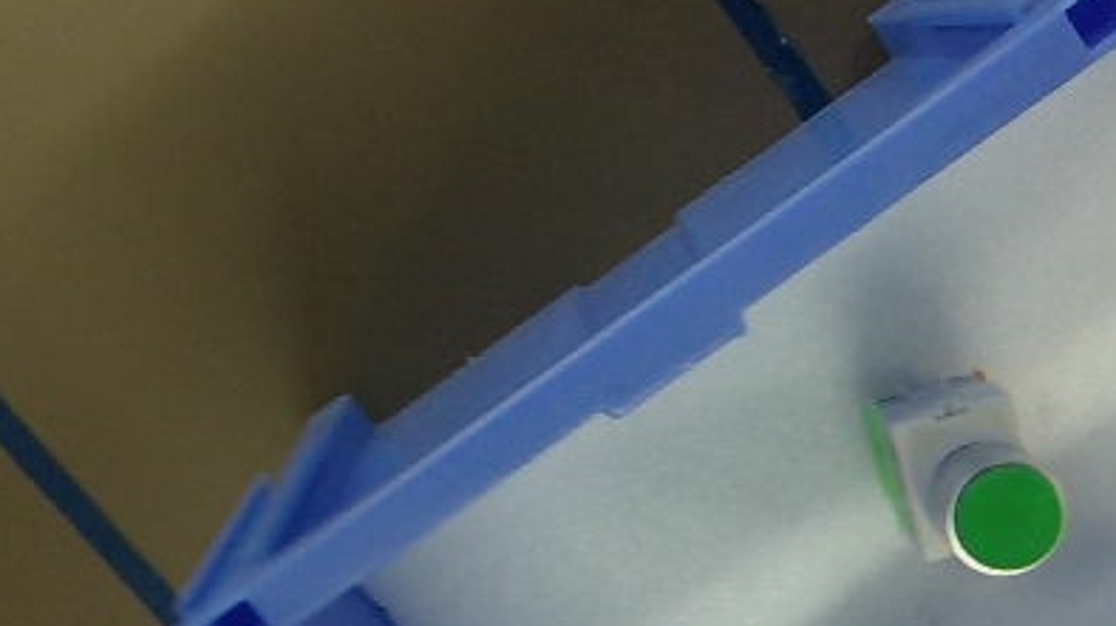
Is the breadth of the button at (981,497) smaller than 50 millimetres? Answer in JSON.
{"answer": true}
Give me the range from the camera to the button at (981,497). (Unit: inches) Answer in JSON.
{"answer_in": 13}
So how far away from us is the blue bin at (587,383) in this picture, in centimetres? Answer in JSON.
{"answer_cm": 24}
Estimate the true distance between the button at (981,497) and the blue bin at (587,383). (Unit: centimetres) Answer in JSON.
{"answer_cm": 13}
